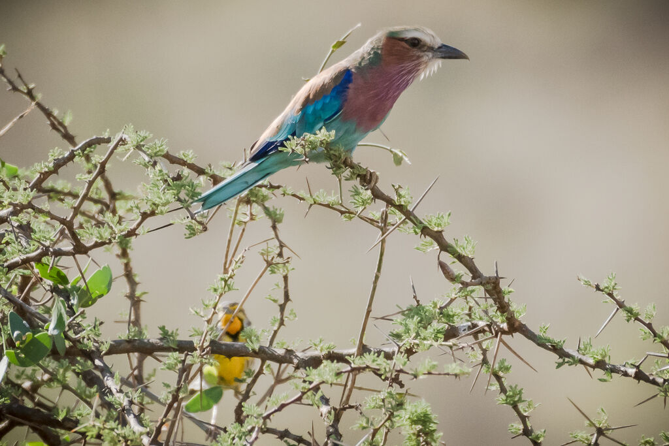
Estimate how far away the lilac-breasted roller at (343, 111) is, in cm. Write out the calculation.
Endpoints: (202, 211), (427, 29)
Actual size ≈ 26.0 cm
Apparent size = √((427 − 202)² + (211 − 29)²) = 289 px
Focal length ≈ 11210 px
Distance from the camera = focal length × actual size ÷ apparent size = 11210 × 26.0 ÷ 289 = 1008.5 cm
